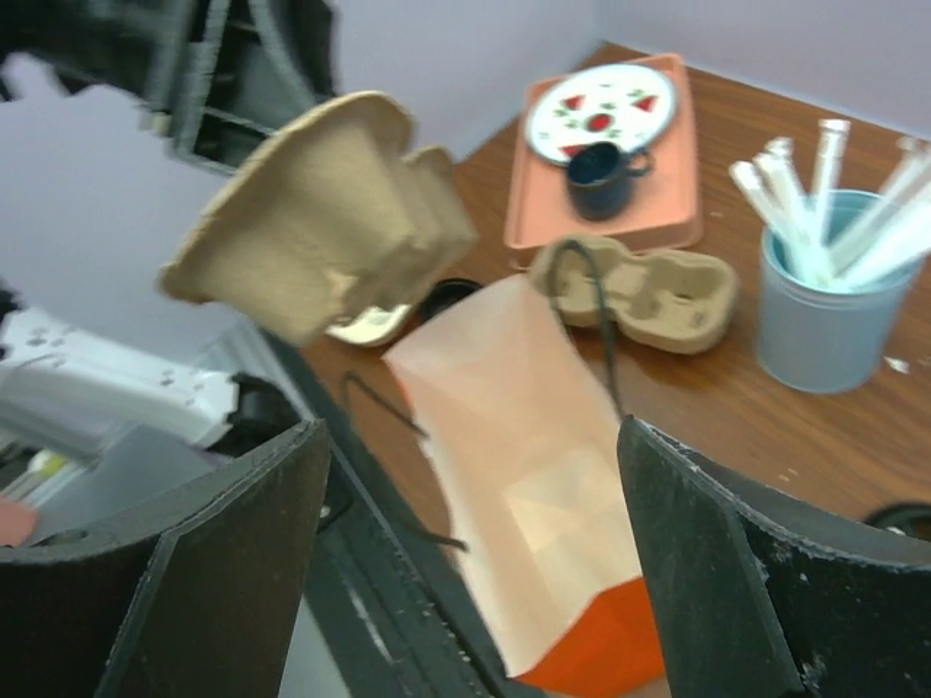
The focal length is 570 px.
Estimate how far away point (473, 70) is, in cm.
86.0
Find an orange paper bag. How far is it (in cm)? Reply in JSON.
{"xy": [518, 508], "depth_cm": 57.5}
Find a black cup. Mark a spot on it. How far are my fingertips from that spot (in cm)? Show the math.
Where the fingertips would meet: pixel (471, 426), depth ≈ 14.9 cm
Black cup: pixel (600, 170), depth ≈ 70.6 cm
Ahead = object depth − fingertip depth = 70.6 − 14.9 = 55.7 cm
Right of the fingertips ≈ 15.3 cm
Down from the fingertips ≈ -24.9 cm
Distance = √(ahead² + right² + down²) = √(55.7² + 15.3² + (-24.9)²) = 62.9 cm
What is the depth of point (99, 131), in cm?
63.0
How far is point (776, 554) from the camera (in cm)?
7.0
